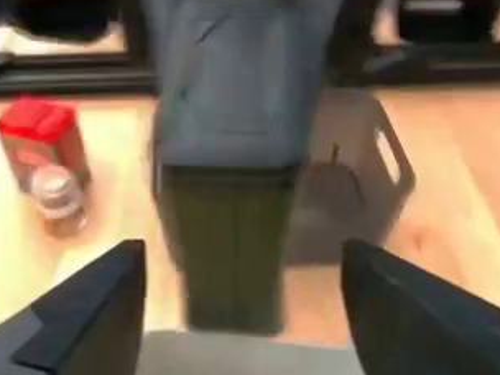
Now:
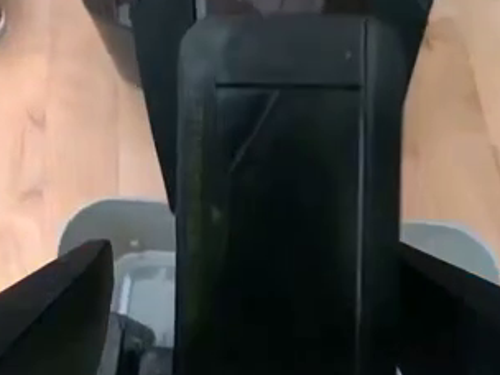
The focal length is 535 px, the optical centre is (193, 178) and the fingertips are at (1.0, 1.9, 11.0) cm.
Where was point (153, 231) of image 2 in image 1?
[189, 372]
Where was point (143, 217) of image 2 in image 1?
[183, 356]
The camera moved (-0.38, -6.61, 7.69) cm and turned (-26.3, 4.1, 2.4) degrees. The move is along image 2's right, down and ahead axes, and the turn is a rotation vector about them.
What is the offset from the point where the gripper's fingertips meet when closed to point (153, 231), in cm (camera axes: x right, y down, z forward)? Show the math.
Match in image 1: (189, 372)
Lens distortion: small
Corrected for the turn = (189, 372) rotated by (26.3, -4.1, -2.4) degrees = (154, 119)
Parallax in y = 119 - 231 = -112 px
Pixels from centre = 119 - 178 = -59 px
Depth = (focal length * move down - pixels from centre * move ahead) / parallax = (535 * (-6.61) - (-59) * 7.69) / (-112) = (-3536.35 - (-453.71)) / (-112) = -3082.64 / (-112) = 27.5 cm
Right of the camera = (x - centre x) * depth / focal length = (153 - 193) * 27.5 / 535 = -2.1 cm
Down from the camera = (y - centre y) * depth / focal length = (231 - 178) * 27.5 / 535 = 2.7 cm
From the fingertips = (right, down, depth) - fingertips = (-2.1, 2.7, 27.5) - (1.0, 1.9, 11.0) = (-3.1, 0.8, 16.5) cm
Would closing now pinch that exact spot? no
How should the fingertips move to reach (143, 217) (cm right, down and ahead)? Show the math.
Match in image 1: (183, 356)
Lens distortion: small
Corrected for the turn = (183, 356) rotated by (26.3, -4.1, -2.4) degrees = (147, 105)
Parallax in y = 105 - 217 = -112 px
Pixels from centre = 105 - 178 = -73 px
Depth = (focal length * move down - pixels from centre * move ahead) / parallax = (535 * (-6.61) - (-73) * 7.69) / (-112) = (-3536.35 - (-561.37)) / (-112) = -2974.98 / (-112) = 26.6 cm
Right of the camera = (x - centre x) * depth / focal length = (143 - 193) * 26.6 / 535 = -2.5 cm
Down from the camera = (y - centre y) * depth / focal length = (217 - 178) * 26.6 / 535 = 1.9 cm
From the fingertips = (right, down, depth) - fingertips = (-2.5, 1.9, 26.6) - (1.0, 1.9, 11.0) = (-3.5, 0.0, 15.6) cm
Would closing now pinch that exact spot? no
